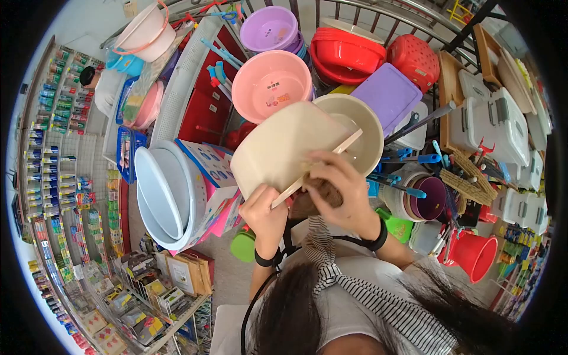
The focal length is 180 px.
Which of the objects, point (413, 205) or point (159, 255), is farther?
point (159, 255)

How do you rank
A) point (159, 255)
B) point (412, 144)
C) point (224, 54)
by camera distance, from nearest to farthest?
point (224, 54) < point (412, 144) < point (159, 255)

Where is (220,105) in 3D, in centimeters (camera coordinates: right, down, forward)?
(-45.5, -51.1, 120.0)

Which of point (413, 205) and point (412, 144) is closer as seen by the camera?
point (413, 205)

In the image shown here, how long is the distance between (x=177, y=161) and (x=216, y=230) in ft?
1.839

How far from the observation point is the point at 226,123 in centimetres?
140.5

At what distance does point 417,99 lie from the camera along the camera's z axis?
2.116 ft

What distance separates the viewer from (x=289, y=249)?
0.426 meters

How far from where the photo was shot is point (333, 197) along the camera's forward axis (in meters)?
0.232

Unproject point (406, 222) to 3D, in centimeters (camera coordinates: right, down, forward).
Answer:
(88.2, 33.7, 103.9)

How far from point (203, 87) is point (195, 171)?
68.9cm

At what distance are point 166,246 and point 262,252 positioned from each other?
0.476 metres

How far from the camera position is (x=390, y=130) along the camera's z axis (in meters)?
0.679

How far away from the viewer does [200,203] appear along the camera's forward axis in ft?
1.817

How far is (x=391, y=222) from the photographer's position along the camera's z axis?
1.059 m

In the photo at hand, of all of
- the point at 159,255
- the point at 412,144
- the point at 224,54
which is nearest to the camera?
the point at 224,54

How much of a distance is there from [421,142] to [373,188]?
537mm

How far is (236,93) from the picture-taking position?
725 mm

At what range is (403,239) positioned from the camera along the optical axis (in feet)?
3.392

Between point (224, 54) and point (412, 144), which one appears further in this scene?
point (412, 144)

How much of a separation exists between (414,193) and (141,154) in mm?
853

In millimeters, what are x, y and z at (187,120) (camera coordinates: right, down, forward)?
(-560, -323, 934)

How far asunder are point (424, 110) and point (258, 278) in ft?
3.647
